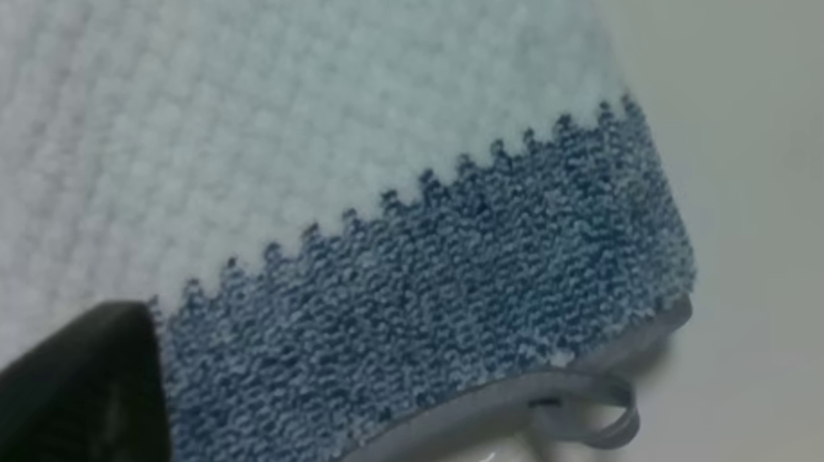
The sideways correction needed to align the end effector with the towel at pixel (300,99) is 4.9 cm to the left.
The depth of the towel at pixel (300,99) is 22.1 cm.
